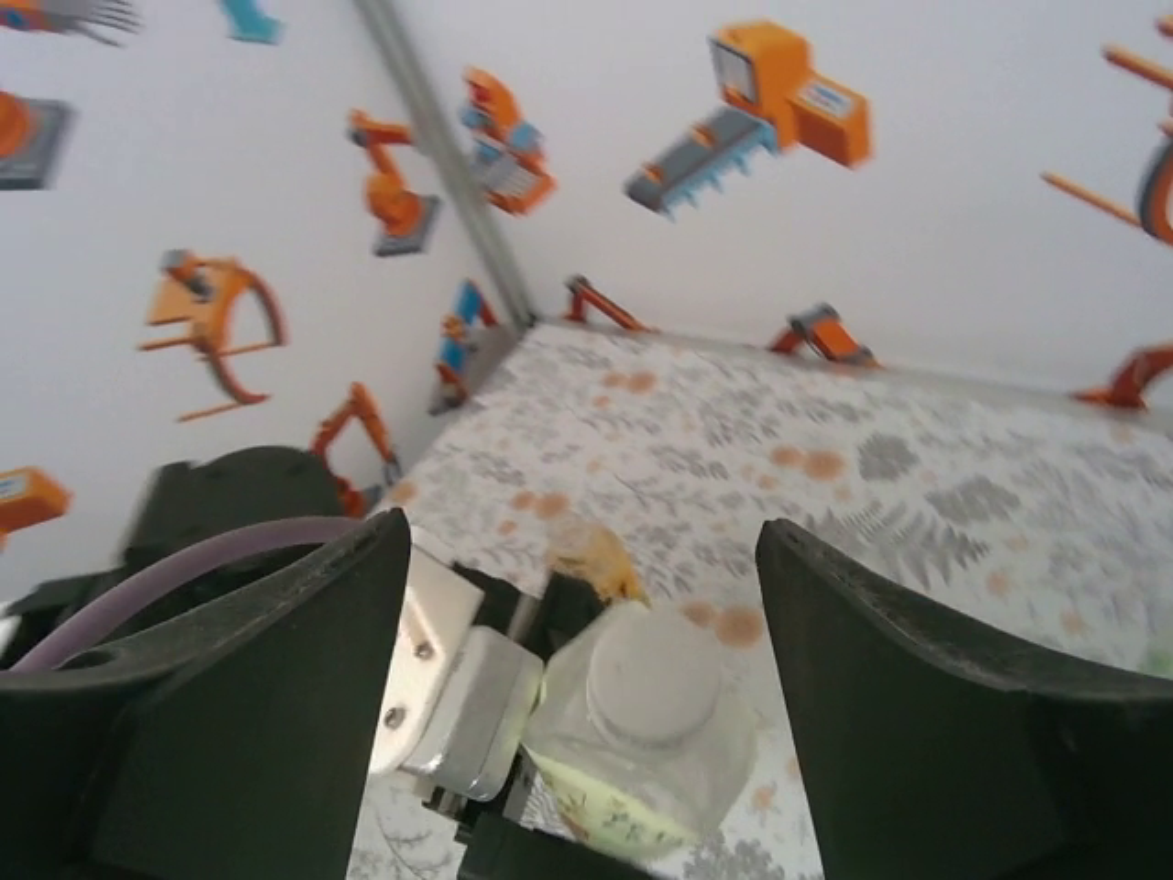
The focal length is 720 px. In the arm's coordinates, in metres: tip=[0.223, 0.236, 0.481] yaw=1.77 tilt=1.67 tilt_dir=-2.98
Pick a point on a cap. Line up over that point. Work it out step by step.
Cap: pixel (642, 675)
Going straight down, the gripper lands at: (668, 689)
Offset right in the picture: about -0.007 m
Offset up in the picture: about 0.005 m
Picture right, in the arm's axes = (cos(yaw), sin(yaw)) = (cos(1.77), sin(1.77)) = (-0.198, 0.980)
Picture up, in the arm's axes = (-sin(yaw), cos(yaw)) = (-0.980, -0.198)
Move = offset right * picture right + offset up * picture up = -0.007 * (-0.198, 0.980) + 0.005 * (-0.980, -0.198) = (-0.004, -0.008) m
New position = tip + move = (0.223, 0.236) + (-0.004, -0.008) = (0.219, 0.228) m
Length of the move = sqrt((-0.004)^2 + (-0.008)^2) = 0.009 m
Lined up to begin with (within 0.02 m)? 0.009 < 0.02, so yes
